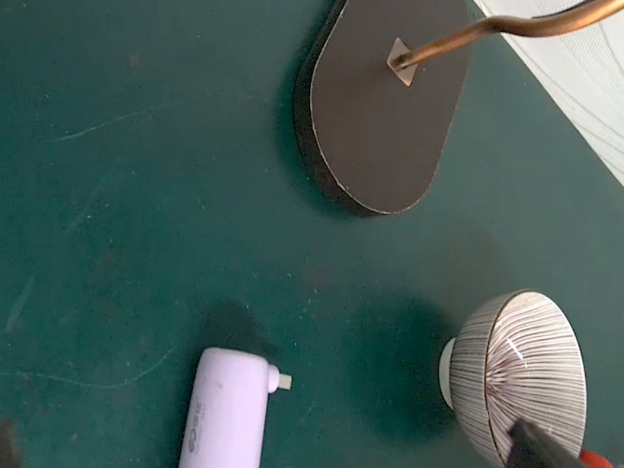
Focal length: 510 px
Compared with the point at (x=162, y=430), the point at (x=423, y=159) is farther from the lens by 10.9 cm.
Compared with the point at (x=174, y=212), the point at (x=351, y=254) is farther from the lens by 7.4 cm.
Compared with the point at (x=93, y=326), the point at (x=609, y=199) is farther from the lens by 33.9 cm.
The segment joining the point at (x=162, y=430) and the point at (x=556, y=463) has a length of 20.5 cm.
The point at (x=556, y=463) is at a depth of 9.1 cm.
